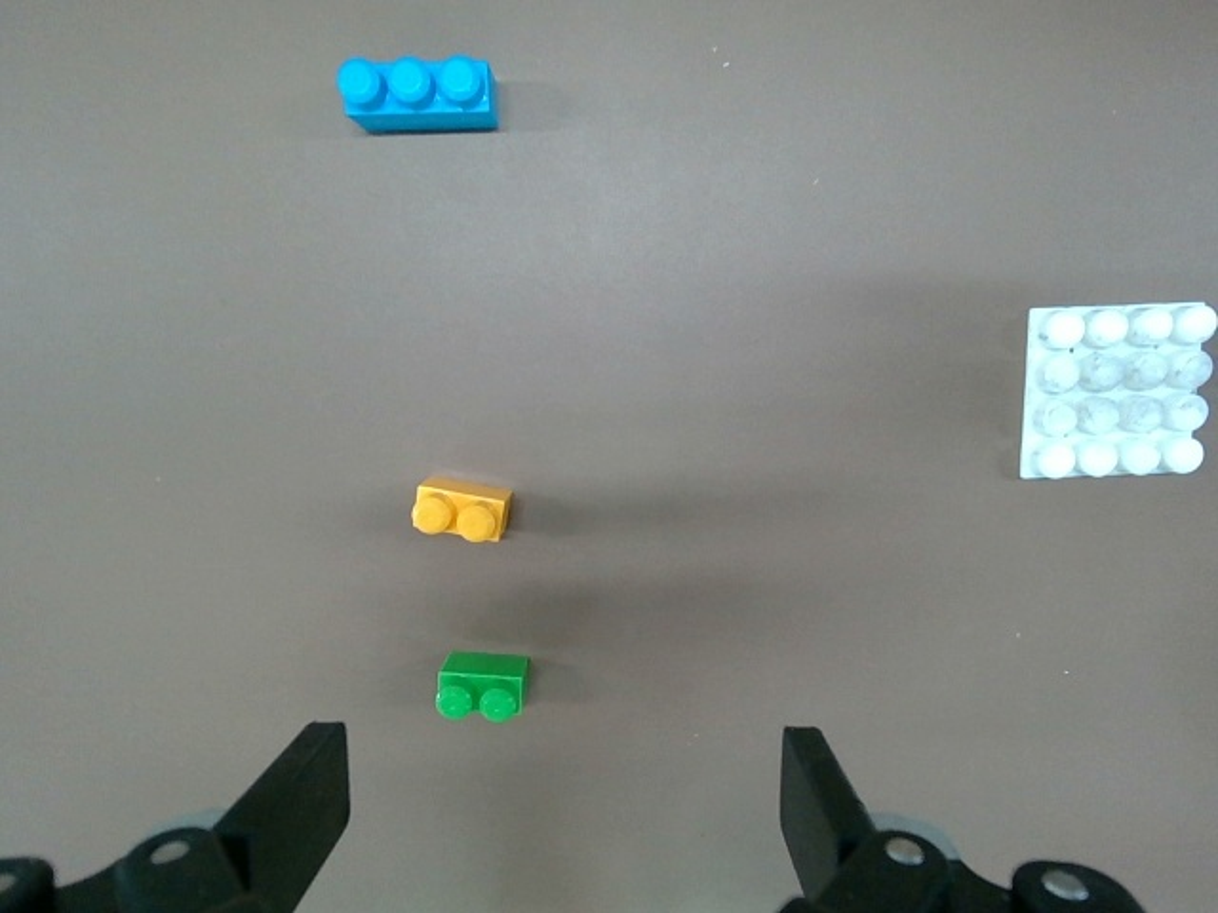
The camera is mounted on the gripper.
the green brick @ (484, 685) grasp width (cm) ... 6.4
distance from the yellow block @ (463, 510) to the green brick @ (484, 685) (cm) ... 13.6
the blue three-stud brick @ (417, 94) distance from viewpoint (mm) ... 466
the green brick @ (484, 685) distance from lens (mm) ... 546
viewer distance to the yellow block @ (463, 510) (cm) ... 51.4
